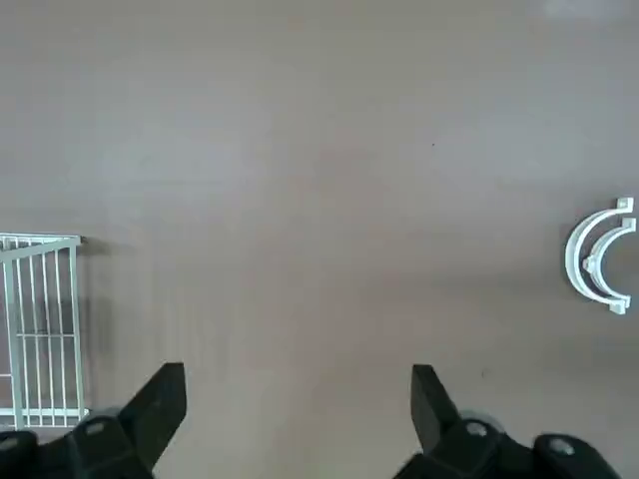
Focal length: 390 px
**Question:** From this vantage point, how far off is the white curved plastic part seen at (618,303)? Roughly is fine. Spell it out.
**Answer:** sixty-four centimetres

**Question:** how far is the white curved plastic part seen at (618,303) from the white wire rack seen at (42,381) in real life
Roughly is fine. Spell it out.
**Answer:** ninety-six centimetres

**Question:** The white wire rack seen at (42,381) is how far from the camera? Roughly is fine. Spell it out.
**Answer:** sixty-three centimetres

